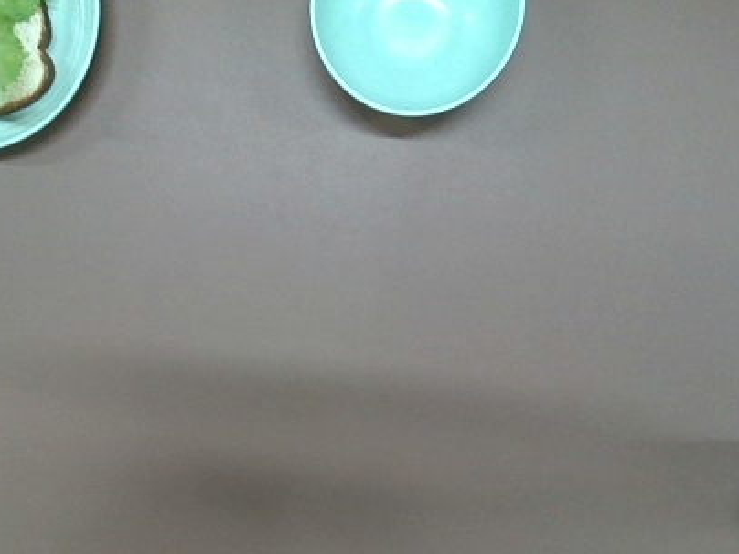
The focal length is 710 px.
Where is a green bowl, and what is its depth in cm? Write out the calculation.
Pixel: (416, 2)
Edges: (310, 13), (524, 13)
Size in pixels = 524 - 310 = 214 px
Physical size: about 13.6 cm
Depth = focal length * physical size / size in pixels = 710 * 13.6 / 214 = 45.1 cm
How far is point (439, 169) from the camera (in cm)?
51.3
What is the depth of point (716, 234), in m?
0.511
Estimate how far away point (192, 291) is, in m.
0.536
